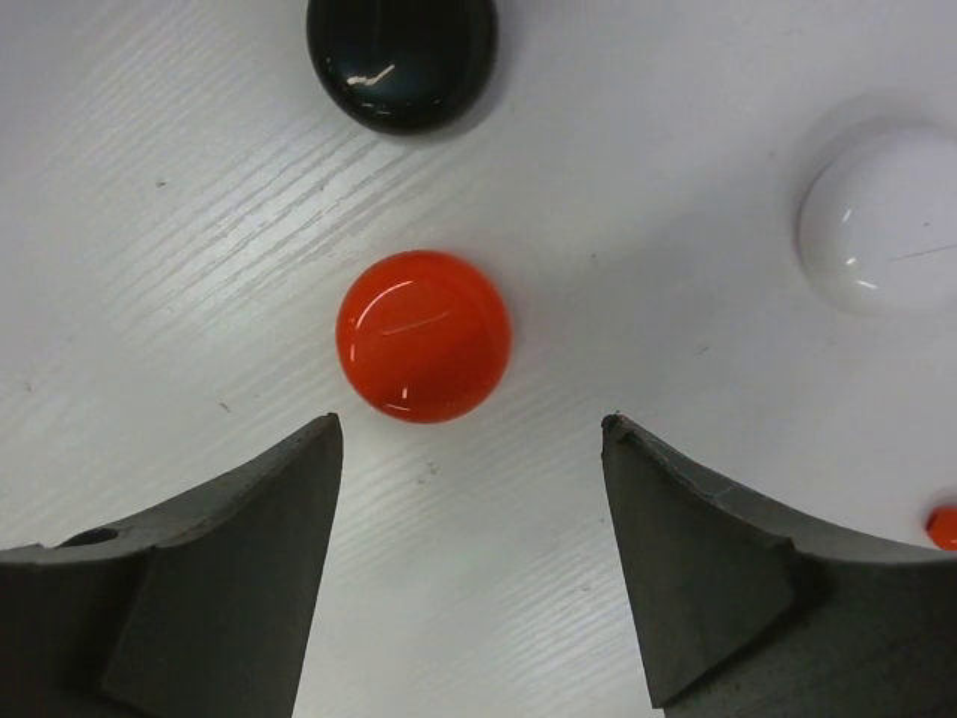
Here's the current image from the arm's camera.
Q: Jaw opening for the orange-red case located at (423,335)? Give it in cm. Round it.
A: Looks like 5cm.
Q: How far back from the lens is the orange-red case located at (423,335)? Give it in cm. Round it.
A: That's 16cm.
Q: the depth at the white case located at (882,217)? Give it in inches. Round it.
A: Somewhere near 6in.
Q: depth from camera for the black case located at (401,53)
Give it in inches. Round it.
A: 6in or so.
